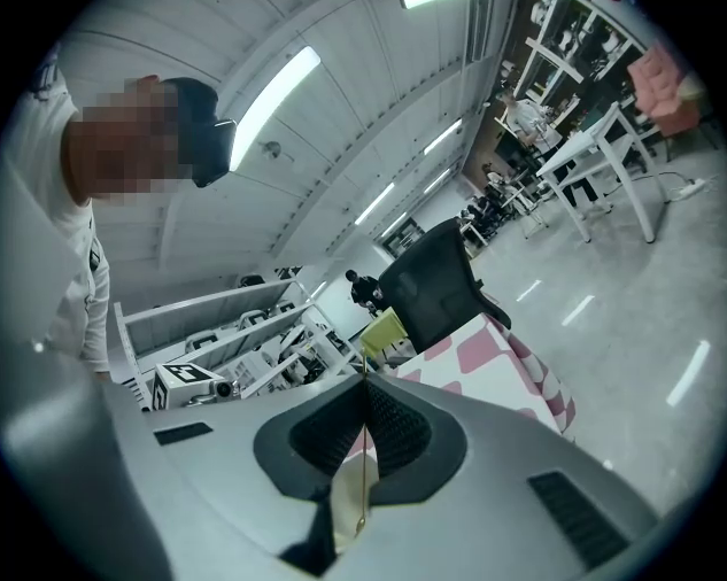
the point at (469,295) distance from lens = 29 inches
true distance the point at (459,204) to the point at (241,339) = 231 inches
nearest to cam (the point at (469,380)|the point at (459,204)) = The point at (469,380)
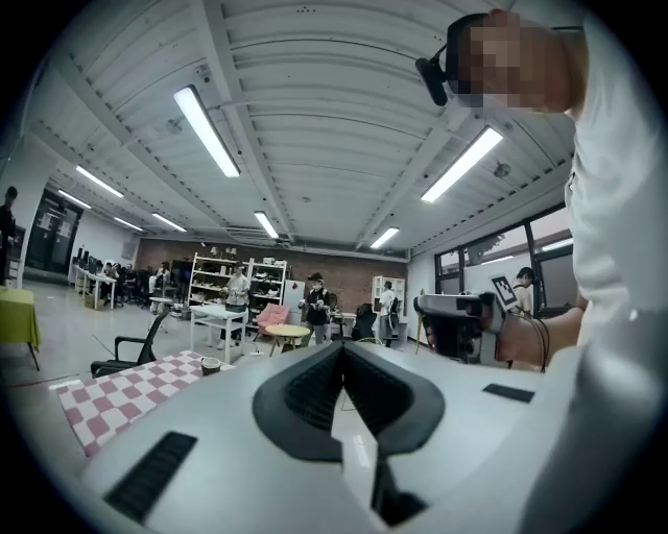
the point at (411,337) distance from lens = 171 inches
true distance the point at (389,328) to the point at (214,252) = 215 inches
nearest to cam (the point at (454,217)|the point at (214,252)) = The point at (454,217)
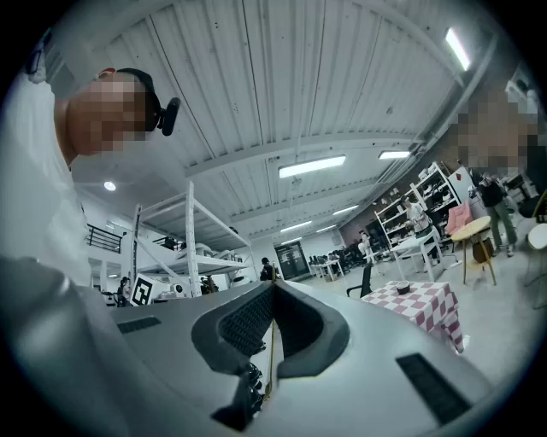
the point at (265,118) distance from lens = 55 inches
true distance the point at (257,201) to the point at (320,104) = 93 inches
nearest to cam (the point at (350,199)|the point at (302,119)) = The point at (302,119)
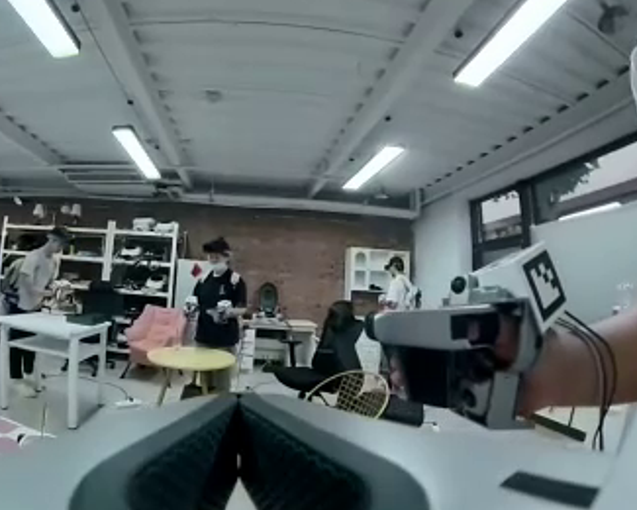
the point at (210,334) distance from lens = 88 inches
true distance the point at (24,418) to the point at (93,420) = 22 inches
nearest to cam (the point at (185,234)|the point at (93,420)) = The point at (93,420)
